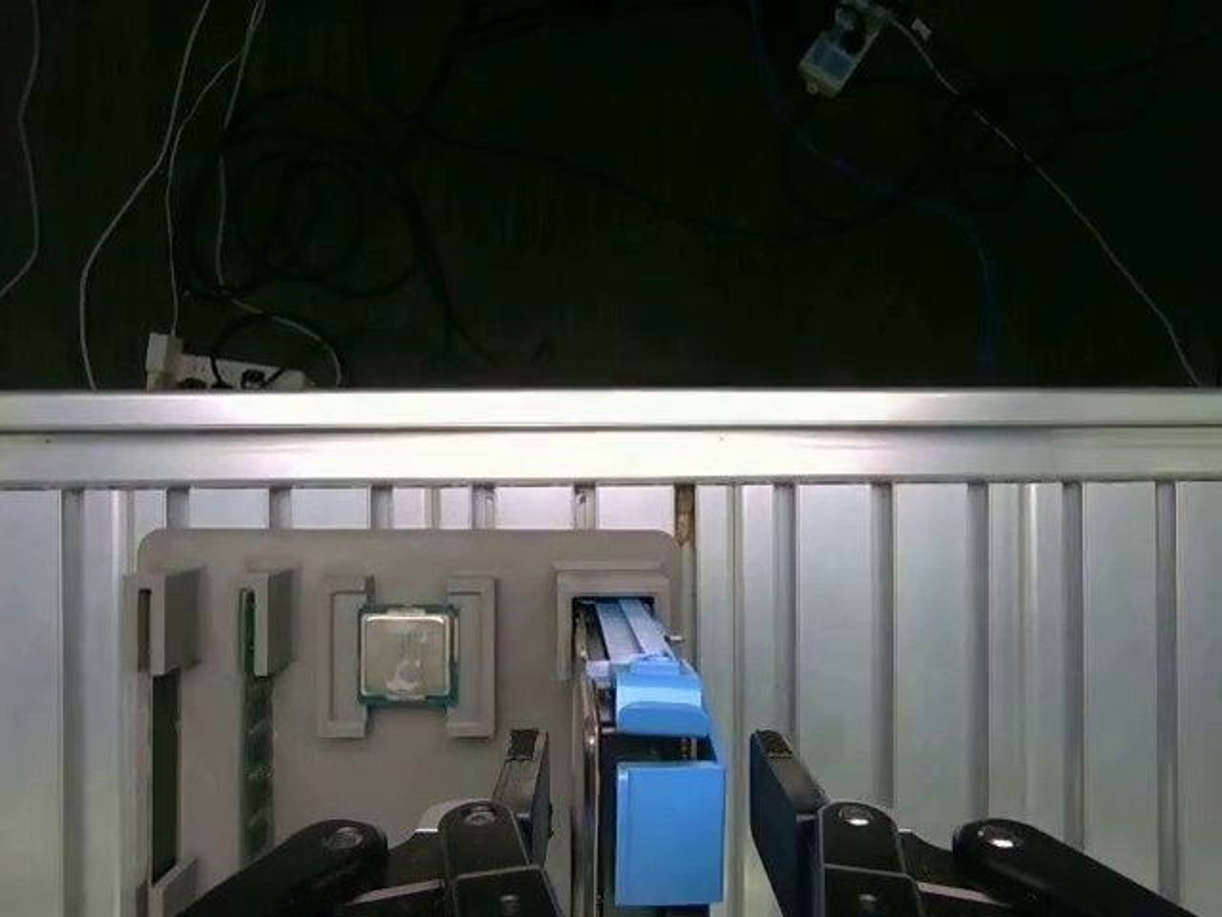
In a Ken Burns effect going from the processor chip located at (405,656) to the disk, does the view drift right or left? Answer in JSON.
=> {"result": "right"}
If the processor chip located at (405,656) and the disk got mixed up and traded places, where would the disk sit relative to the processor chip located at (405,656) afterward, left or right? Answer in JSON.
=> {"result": "left"}
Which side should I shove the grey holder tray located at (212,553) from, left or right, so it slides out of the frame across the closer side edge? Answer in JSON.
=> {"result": "right"}
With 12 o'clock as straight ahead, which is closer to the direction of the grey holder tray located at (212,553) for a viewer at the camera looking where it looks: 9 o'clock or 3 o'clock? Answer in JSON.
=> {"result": "9 o'clock"}
